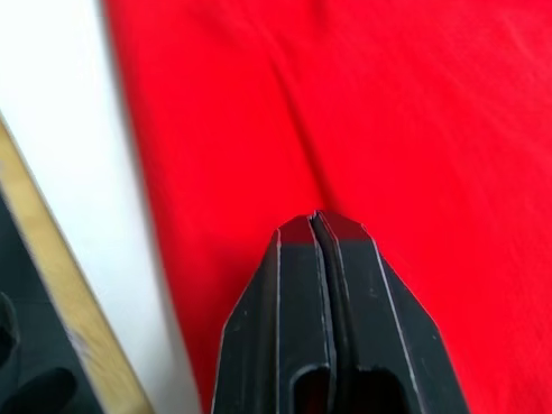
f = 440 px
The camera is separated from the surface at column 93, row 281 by 4.4in.
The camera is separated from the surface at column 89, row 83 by 5.8in.
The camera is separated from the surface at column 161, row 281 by 4.4in.
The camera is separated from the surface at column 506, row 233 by 4.8in.
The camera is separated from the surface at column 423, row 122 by 5.7in.
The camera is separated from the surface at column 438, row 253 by 4.6in.
